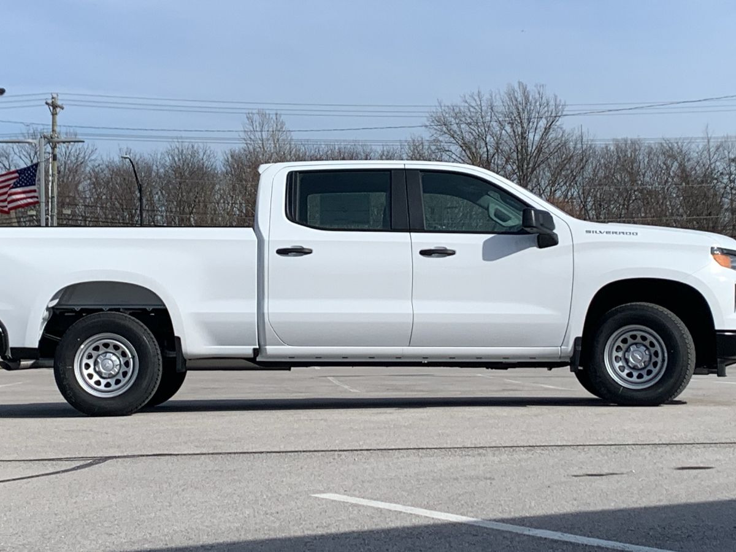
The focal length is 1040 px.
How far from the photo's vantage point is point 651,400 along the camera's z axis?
8871mm

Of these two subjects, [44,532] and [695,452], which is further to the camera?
[695,452]

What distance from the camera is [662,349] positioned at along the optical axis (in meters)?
8.90

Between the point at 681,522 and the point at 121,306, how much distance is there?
5.66m

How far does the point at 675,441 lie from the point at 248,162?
50.1 meters

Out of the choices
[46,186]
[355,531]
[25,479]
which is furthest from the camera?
[46,186]

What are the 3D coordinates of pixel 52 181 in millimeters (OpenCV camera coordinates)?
(-13609, -4087, 44592)

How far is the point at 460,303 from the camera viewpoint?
29.0 feet

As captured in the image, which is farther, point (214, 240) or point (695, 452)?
point (214, 240)

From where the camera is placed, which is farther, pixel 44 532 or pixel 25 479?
pixel 25 479

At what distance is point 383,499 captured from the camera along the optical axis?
5305 millimetres

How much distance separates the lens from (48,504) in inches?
211

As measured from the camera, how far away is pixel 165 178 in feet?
198

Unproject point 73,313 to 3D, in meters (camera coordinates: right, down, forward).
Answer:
(-2.59, 0.33, 9.12)

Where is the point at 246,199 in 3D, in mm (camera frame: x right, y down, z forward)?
(-6232, -3941, 52971)

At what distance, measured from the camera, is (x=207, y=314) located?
8822mm

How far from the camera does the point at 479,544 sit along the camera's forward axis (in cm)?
441

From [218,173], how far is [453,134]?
13.8 metres

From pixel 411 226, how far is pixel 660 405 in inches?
105

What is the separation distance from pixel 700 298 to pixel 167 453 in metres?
4.84

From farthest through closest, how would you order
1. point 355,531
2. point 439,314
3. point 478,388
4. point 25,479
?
1. point 478,388
2. point 439,314
3. point 25,479
4. point 355,531

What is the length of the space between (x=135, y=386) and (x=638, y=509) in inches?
197

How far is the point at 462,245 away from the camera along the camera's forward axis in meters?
8.86
